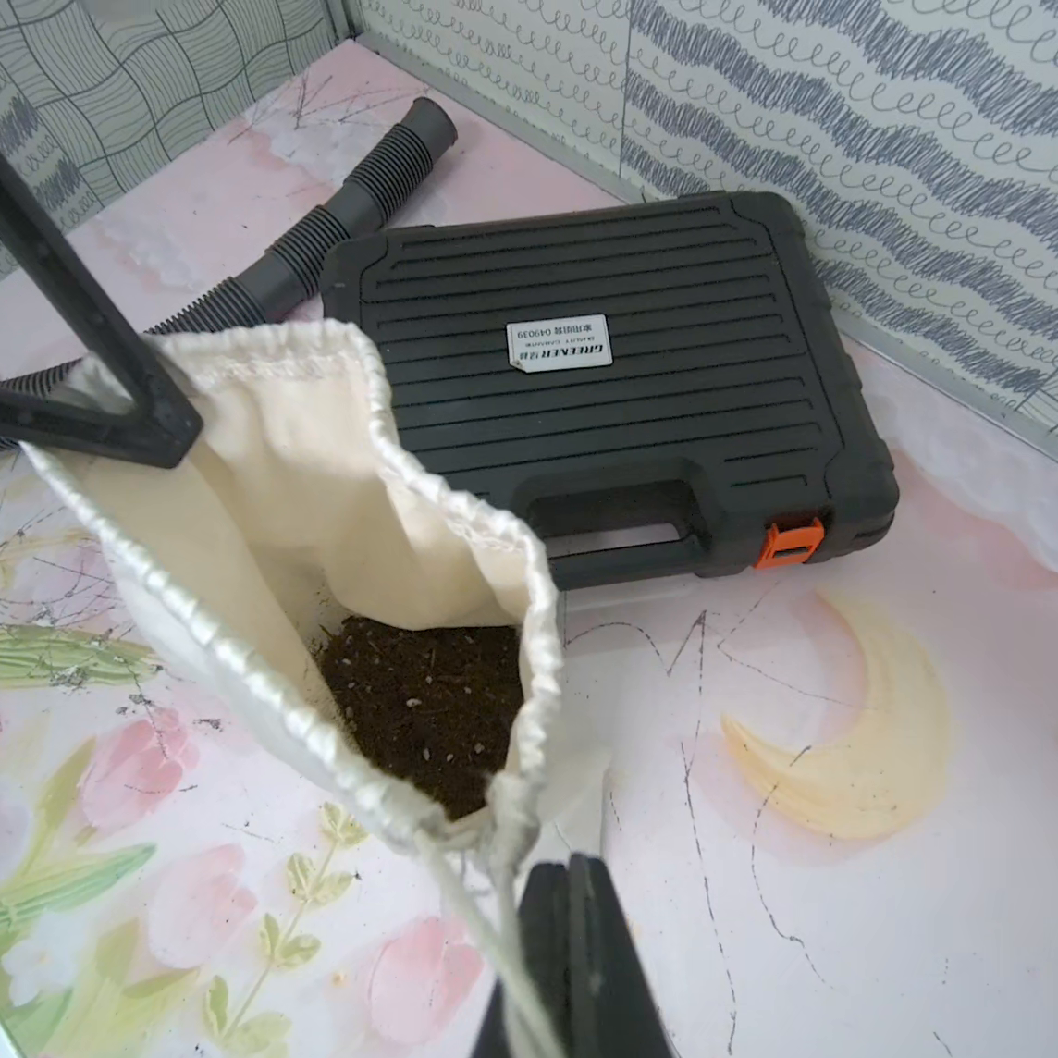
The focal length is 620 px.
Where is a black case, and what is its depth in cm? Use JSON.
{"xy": [720, 436], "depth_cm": 40.1}
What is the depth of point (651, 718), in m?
0.409
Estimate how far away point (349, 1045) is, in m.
0.344
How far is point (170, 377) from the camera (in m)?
0.154
